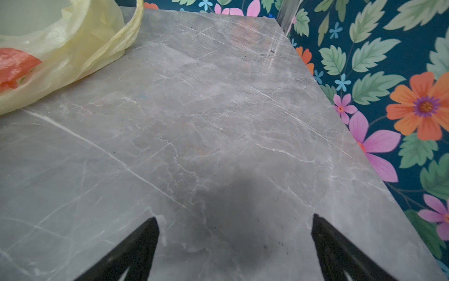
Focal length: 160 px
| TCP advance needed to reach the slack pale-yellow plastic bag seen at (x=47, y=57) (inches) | 4.5 |
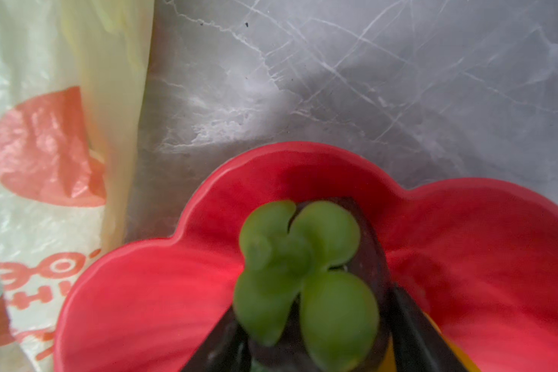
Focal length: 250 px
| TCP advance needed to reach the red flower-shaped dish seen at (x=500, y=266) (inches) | 0.6 |
